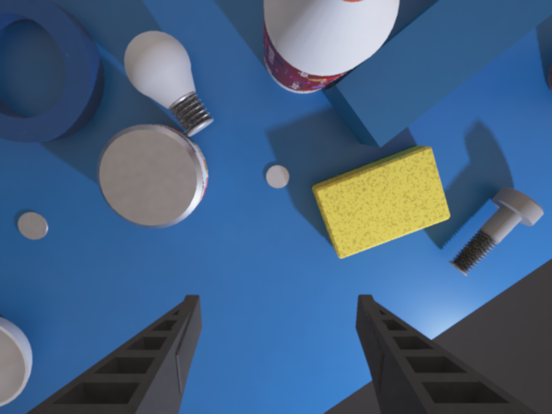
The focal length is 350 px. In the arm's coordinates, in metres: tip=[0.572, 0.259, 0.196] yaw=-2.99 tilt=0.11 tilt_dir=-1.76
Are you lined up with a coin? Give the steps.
Coin: at (277, 176)
Going straight down, the gripper lands at: (269, 199)
Error right in the image: about 0.008 m
Error up in the image: about 0.021 m
Image right, in the arm's axes = (cos(yaw), sin(yaw)) = (cos(-2.99), sin(-2.99)) = (-0.989, -0.151)
Image up, in the arm's axes = (-sin(yaw), cos(yaw)) = (0.151, -0.989)
Move = error right * image right + error up * image up = 0.008 * (-0.989, -0.151) + 0.021 * (0.151, -0.989) = (-0.005, -0.022) m
Goal = tip + move = (0.572, 0.259) + (-0.005, -0.022) = (0.567, 0.237) m
Distance to move = sqrt((-0.005)^2 + (-0.022)^2) = 0.023 m
Lined up (within 0.02 m)? 0.023 >= 0.02, so no
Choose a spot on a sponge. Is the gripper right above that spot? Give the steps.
Sponge: at (381, 200)
Going straight down, the gripper lands at: (269, 199)
Error right in the image: about 0.095 m
Error up in the image: about 0.004 m
Image right, in the arm's axes = (cos(yaw), sin(yaw)) = (cos(-2.99), sin(-2.99)) = (-0.989, -0.151)
Image up, in the arm's axes = (-sin(yaw), cos(yaw)) = (0.151, -0.989)
Move = error right * image right + error up * image up = 0.095 * (-0.989, -0.151) + 0.004 * (0.151, -0.989) = (-0.093, -0.018) m
Goal = tip + move = (0.572, 0.259) + (-0.093, -0.018) = (0.479, 0.241) m
Distance to move = sqrt((-0.093)^2 + (-0.018)^2) = 0.095 m
Lined up (within 0.02 m)? 0.095 >= 0.02, so no
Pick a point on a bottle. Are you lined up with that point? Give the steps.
Bottle: at (322, 38)
Going straight down, the gripper lands at: (269, 199)
Error right in the image: about 0.023 m
Error up in the image: about 0.104 m
Image right, in the arm's axes = (cos(yaw), sin(yaw)) = (cos(-2.99), sin(-2.99)) = (-0.989, -0.151)
Image up, in the arm's axes = (-sin(yaw), cos(yaw)) = (0.151, -0.989)
Move = error right * image right + error up * image up = 0.023 * (-0.989, -0.151) + 0.104 * (0.151, -0.989) = (-0.007, -0.106) m
Goal = tip + move = (0.572, 0.259) + (-0.007, -0.106) = (0.565, 0.153) m
Distance to move = sqrt((-0.007)^2 + (-0.106)^2) = 0.106 m
Lined up (within 0.02 m)? 0.106 >= 0.02, so no
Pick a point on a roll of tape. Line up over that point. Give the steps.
Roll of tape: at (79, 74)
Going straight down, the gripper lands at: (269, 199)
Error right in the image: about -0.146 m
Error up in the image: about 0.105 m
Image right, in the arm's axes = (cos(yaw), sin(yaw)) = (cos(-2.99), sin(-2.99)) = (-0.989, -0.151)
Image up, in the arm's axes = (-sin(yaw), cos(yaw)) = (0.151, -0.989)
Move = error right * image right + error up * image up = -0.146 * (-0.989, -0.151) + 0.105 * (0.151, -0.989) = (0.160, -0.082) m
Goal = tip + move = (0.572, 0.259) + (0.160, -0.082) = (0.732, 0.177) m
Distance to move = sqrt(0.160^2 + (-0.082)^2) = 0.180 m
Lined up already (within 0.02 m)? 0.180 >= 0.02, so no
